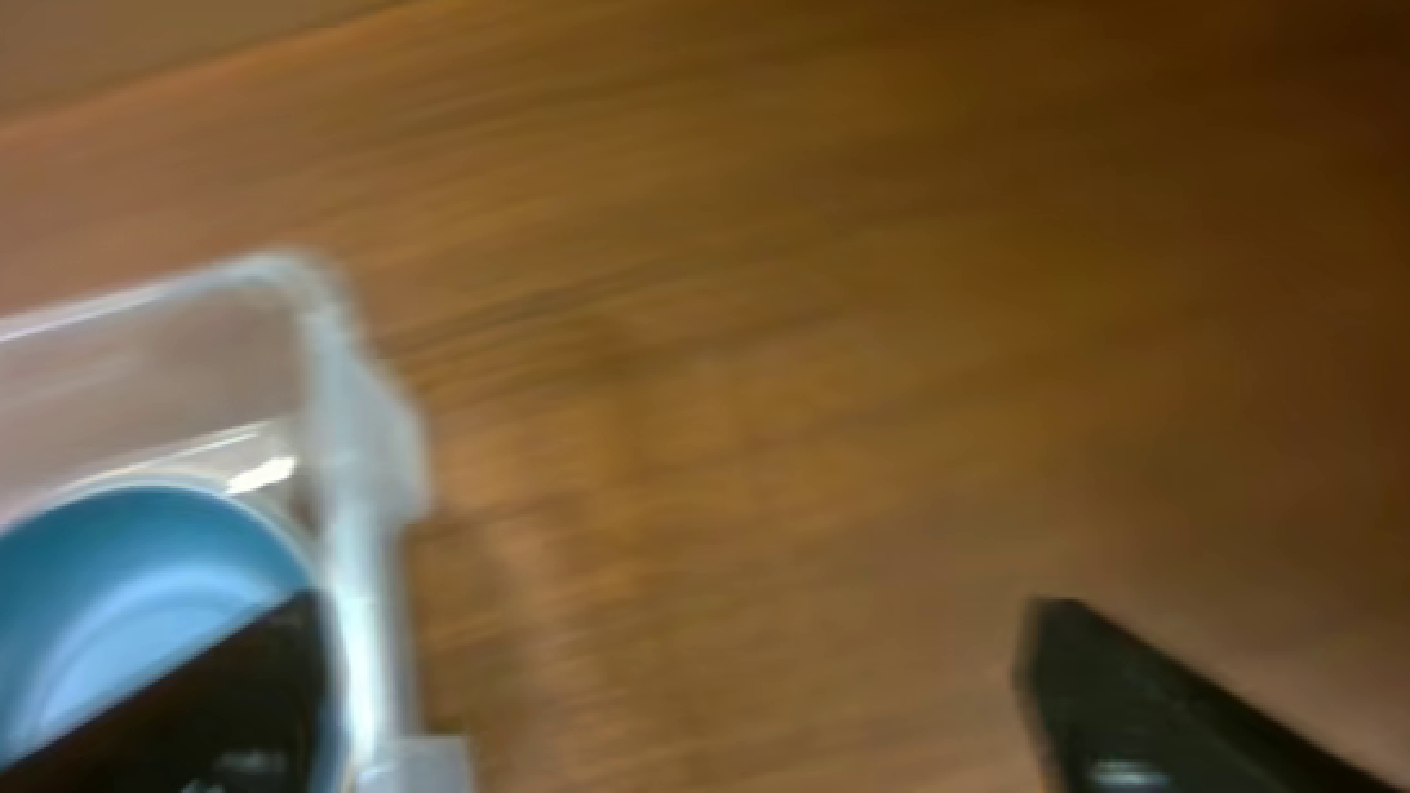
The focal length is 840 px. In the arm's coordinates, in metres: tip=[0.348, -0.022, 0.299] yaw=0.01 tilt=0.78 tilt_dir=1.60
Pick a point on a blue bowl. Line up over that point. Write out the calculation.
Blue bowl: pixel (130, 574)
Spot straight below the gripper: (719, 635)
Error right in the image ≈ -0.267 m
Error up in the image ≈ 0.024 m
Image right, in the arm's axes = (cos(yaw), sin(yaw)) = (cos(0.01), sin(0.01)) = (1.000, 0.010)
Image up, in the arm's axes = (-sin(yaw), cos(yaw)) = (-0.010, 1.000)
Move = error right × image right + error up × image up = -0.267 × (1.000, 0.010) + 0.024 × (-0.010, 1.000) = (-0.267, 0.021) m
Goal = tip + move = (0.348, -0.022) + (-0.267, 0.021) = (0.081, -0.001) m
Length of the move = √((-0.267)² + 0.021²) = 0.268 m
Already lined up (within 0.02 m)? 0.268 ≥ 0.02, so no
